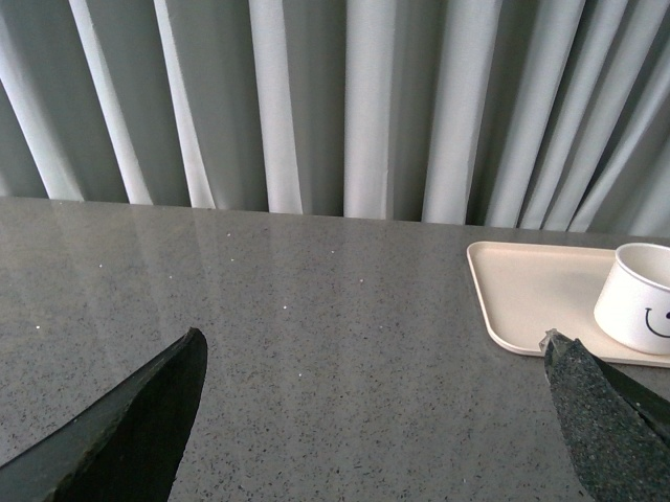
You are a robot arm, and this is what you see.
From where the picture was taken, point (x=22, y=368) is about 40.4cm away.
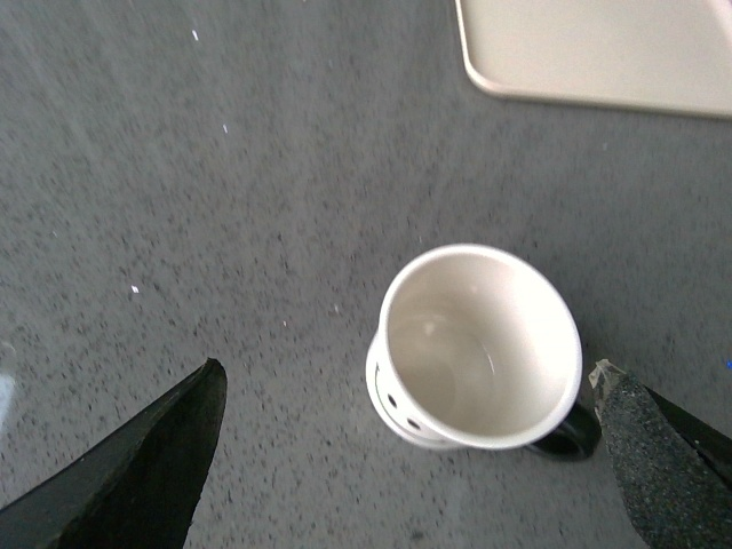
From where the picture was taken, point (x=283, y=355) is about 27.3cm away.
